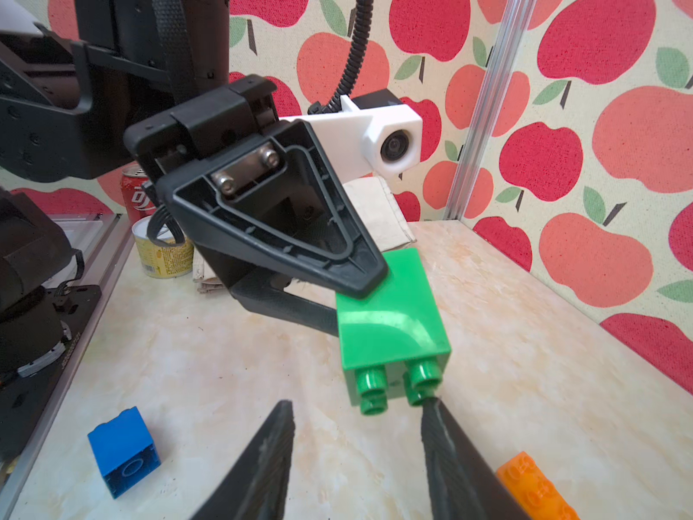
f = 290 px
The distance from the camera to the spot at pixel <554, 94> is 549 millimeters.
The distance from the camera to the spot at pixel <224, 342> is 352 millimeters.
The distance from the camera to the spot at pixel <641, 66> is 429 millimeters.
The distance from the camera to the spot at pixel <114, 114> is 151 millimeters.
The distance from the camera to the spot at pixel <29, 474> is 234 millimeters.
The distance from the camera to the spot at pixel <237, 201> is 114 millimeters.
